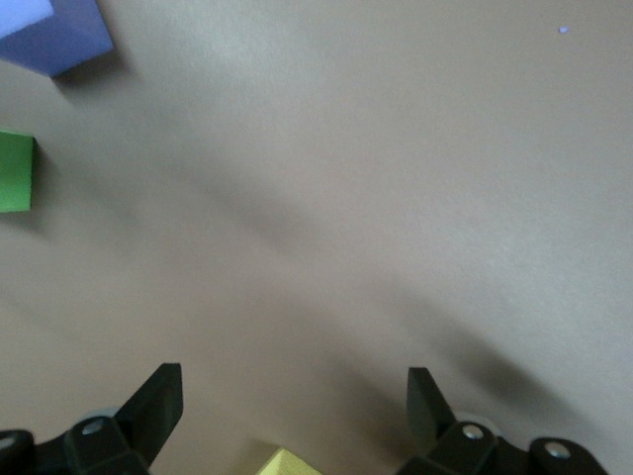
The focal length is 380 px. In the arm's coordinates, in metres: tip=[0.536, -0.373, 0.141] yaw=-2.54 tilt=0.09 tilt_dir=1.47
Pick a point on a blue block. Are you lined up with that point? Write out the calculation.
Blue block: pixel (49, 37)
Going straight down, the gripper lands at: (317, 290)
Offset right in the image ≈ -0.176 m
Offset up in the image ≈ 0.186 m
Image right, in the arm's axes = (cos(yaw), sin(yaw)) = (cos(-2.54), sin(-2.54)) = (-0.824, -0.566)
Image up, in the arm's axes = (-sin(yaw), cos(yaw)) = (0.566, -0.824)
Move = offset right × image right + offset up × image up = -0.176 × (-0.824, -0.566) + 0.186 × (0.566, -0.824) = (0.250, -0.054) m
Goal = tip + move = (0.536, -0.373) + (0.250, -0.054) = (0.786, -0.427) m
Distance to move = √(0.250² + (-0.054)²) = 0.256 m
Lined up (within 0.02 m)? 0.256 ≥ 0.02, so no
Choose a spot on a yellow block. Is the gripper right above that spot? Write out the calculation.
Yellow block: pixel (291, 460)
Going straight down, the gripper lands at: (317, 290)
Offset right in the image ≈ -0.025 m
Offset up in the image ≈ -0.151 m
Image right, in the arm's axes = (cos(yaw), sin(yaw)) = (cos(-2.54), sin(-2.54)) = (-0.824, -0.566)
Image up, in the arm's axes = (-sin(yaw), cos(yaw)) = (0.566, -0.824)
Move = offset right × image right + offset up × image up = -0.025 × (-0.824, -0.566) + (-0.151) × (0.566, -0.824) = (-0.065, 0.139) m
Goal = tip + move = (0.536, -0.373) + (-0.065, 0.139) = (0.471, -0.234) m
Distance to move = √((-0.065)² + 0.139²) = 0.153 m
Lined up (within 0.02 m)? 0.153 ≥ 0.02, so no
